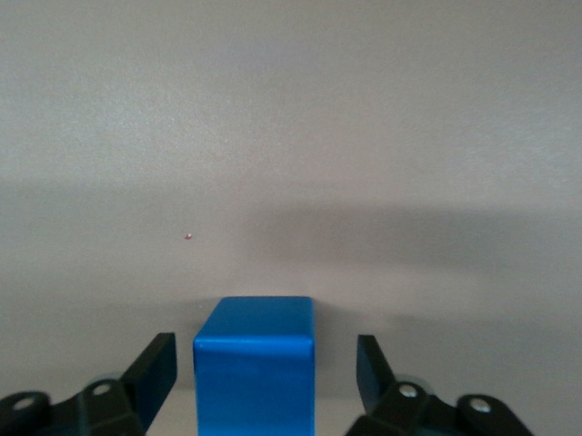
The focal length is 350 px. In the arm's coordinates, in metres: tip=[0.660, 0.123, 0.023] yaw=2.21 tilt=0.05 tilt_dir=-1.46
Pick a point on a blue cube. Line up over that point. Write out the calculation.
Blue cube: at (255, 368)
Going straight down, the gripper lands at: (270, 347)
Offset right in the image ≈ -0.004 m
Offset up in the image ≈ -0.001 m
Image right, in the arm's axes = (cos(yaw), sin(yaw)) = (cos(2.21), sin(2.21)) = (-0.597, 0.803)
Image up, in the arm's axes = (-sin(yaw), cos(yaw)) = (-0.803, -0.597)
Move = offset right × image right + offset up × image up = -0.004 × (-0.597, 0.803) + (-0.001) × (-0.803, -0.597) = (0.003, -0.003) m
Goal = tip + move = (0.660, 0.123) + (0.003, -0.003) = (0.663, 0.120) m
Distance to move = √(0.003² + (-0.003)²) = 0.004 m
Lined up before the move (within 0.02 m)? 0.004 < 0.02, so yes
